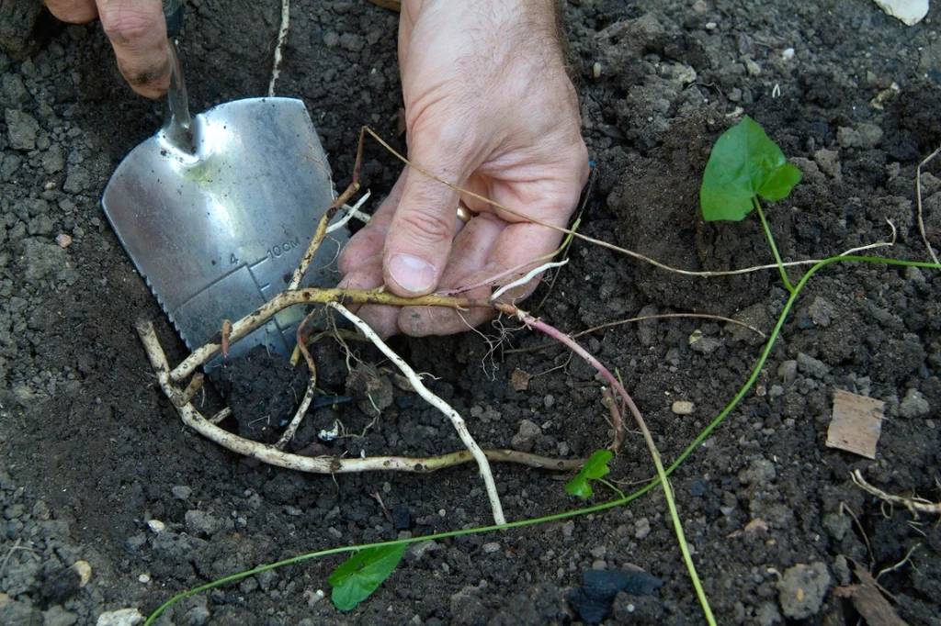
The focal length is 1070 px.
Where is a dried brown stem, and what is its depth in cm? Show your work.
Pixel: (311, 298)
Edge pixels: (170, 374), (489, 304)
Span in the image = sqrt((489 - 170)^2 + (374 - 304)^2) = 327 px
True span: about 15.4 cm
Distance from the camera = focal length * true span / span in the image = 1070 * 15.4 / 327 = 50.4 cm
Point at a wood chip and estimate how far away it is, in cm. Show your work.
Pixel: (855, 423)
Edge pixels: (852, 394), (860, 455)
Span in the image = sqrt((860 - 852)^2 + (455 - 394)^2) = 62 px
True span: about 2.5 cm
Distance from the camera = focal length * true span / span in the image = 1070 * 2.5 / 62 = 43.1 cm
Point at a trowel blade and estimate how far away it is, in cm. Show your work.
Pixel: (228, 218)
Edge pixels: (188, 346), (266, 98)
Span in the image = sqrt((266 - 188)^2 + (346 - 98)^2) = 260 px
True span: about 13.5 cm
Distance from the camera = focal length * true span / span in the image = 1070 * 13.5 / 260 = 55.6 cm
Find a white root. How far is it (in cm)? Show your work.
Pixel: (325, 461)
Edge pixels: (164, 393), (574, 468)
Span in the image = sqrt((574 - 164)^2 + (468 - 393)^2) = 417 px
True span: about 19.3 cm
Distance from the camera = focal length * true span / span in the image = 1070 * 19.3 / 417 = 49.5 cm
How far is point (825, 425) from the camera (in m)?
0.435
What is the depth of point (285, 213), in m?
0.566
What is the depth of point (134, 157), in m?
0.542
